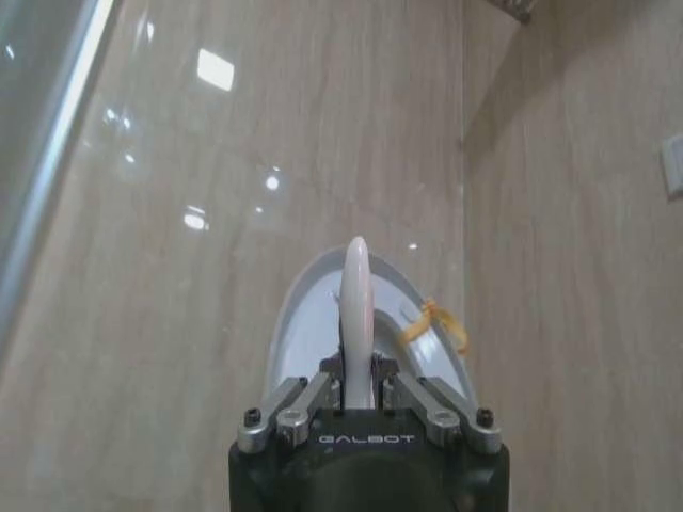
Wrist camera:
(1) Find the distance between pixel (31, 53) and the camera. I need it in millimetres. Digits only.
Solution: 663
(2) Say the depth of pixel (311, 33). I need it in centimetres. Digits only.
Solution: 104.6
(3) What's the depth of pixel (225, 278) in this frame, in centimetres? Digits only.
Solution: 78.4
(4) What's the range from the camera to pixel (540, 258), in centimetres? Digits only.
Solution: 87.1
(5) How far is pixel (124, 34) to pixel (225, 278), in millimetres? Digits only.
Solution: 489
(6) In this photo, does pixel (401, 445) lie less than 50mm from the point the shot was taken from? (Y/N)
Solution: N
